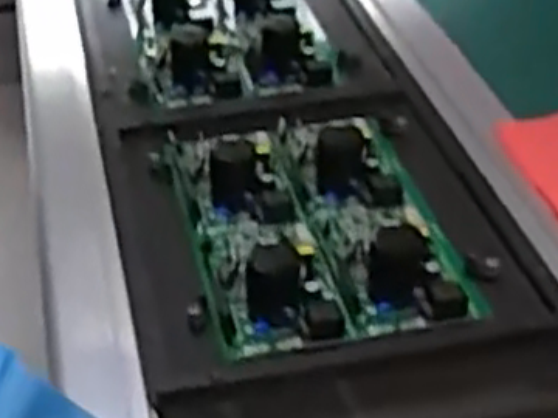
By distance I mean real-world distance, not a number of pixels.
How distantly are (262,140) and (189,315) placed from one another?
18.0 cm

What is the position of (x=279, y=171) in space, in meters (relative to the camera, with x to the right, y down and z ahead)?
(0.000, -0.024, 0.690)

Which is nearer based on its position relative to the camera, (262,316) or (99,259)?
(262,316)

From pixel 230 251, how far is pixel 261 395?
0.10m

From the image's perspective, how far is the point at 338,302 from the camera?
0.59m

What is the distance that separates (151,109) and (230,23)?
0.13 metres

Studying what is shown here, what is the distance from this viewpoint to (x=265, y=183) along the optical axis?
68.8cm

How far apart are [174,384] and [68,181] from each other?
0.40m

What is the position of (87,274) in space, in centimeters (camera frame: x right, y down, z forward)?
(-16.9, 5.8, 94.2)

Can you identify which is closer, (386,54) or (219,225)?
(219,225)

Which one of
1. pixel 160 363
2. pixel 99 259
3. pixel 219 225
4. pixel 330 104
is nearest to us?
pixel 160 363

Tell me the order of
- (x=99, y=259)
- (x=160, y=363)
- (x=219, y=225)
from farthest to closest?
(x=99, y=259)
(x=219, y=225)
(x=160, y=363)

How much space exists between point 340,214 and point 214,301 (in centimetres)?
12.0

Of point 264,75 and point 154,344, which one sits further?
point 264,75

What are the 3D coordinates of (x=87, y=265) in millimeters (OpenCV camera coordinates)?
(-169, 50, 939)

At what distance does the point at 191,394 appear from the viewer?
0.55 m

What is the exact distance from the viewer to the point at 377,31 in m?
0.84

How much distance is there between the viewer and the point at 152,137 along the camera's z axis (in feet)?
2.40

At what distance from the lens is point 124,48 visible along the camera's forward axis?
34.26 inches

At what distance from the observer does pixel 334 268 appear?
619mm

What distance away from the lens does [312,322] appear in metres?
0.59

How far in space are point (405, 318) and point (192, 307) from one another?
11.7 cm

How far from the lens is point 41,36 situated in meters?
0.87
